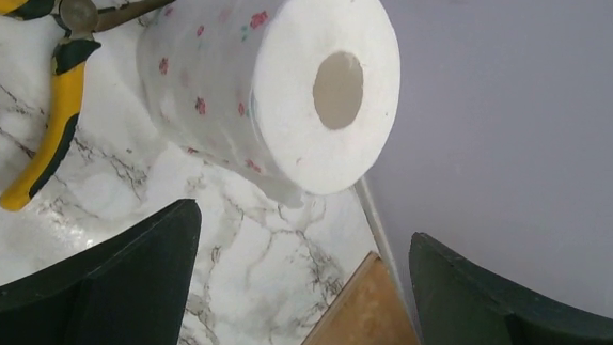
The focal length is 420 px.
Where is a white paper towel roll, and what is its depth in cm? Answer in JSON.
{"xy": [271, 74], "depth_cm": 17.6}
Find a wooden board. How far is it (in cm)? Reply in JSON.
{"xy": [366, 330], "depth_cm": 50.9}
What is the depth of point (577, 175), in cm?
27.5
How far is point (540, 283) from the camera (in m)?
0.382
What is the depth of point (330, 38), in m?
0.195
